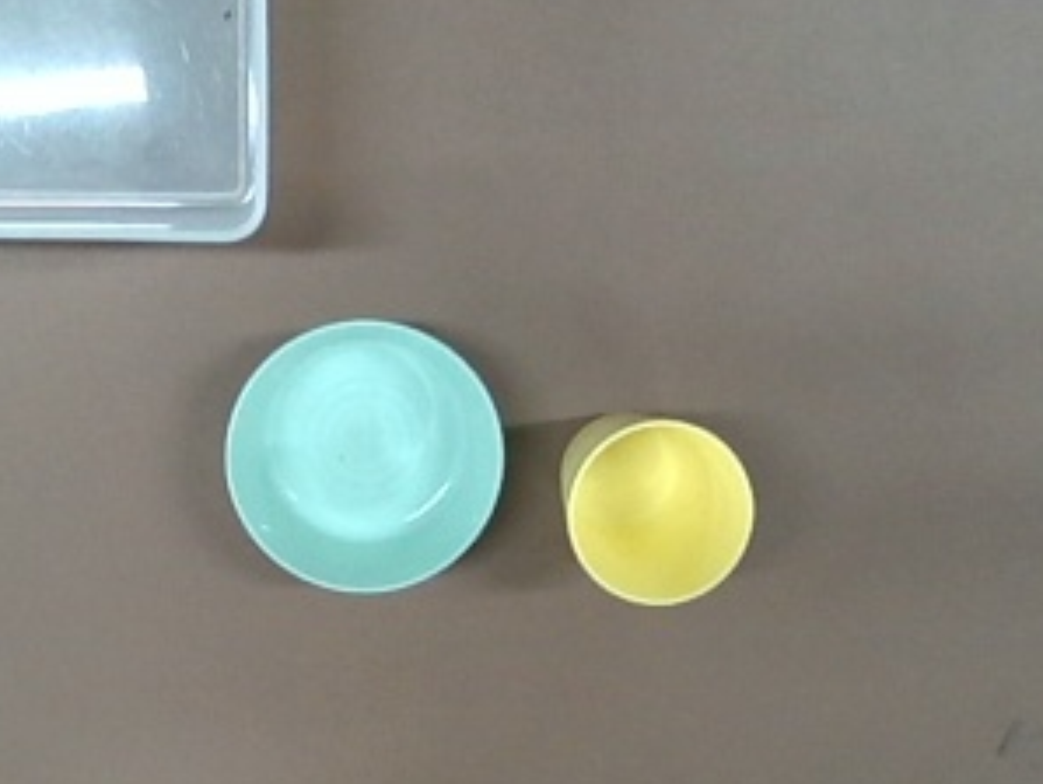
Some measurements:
Looking at the mint-green bowl at (362,432) and the cup, which would be longer if you measured them in real life?
(A) the mint-green bowl (B) the cup
Answer:
A
The cup is the destination. Which way should the mint-green bowl at (362,432) be pushed: left or right?
(A) right (B) left
Answer:
A
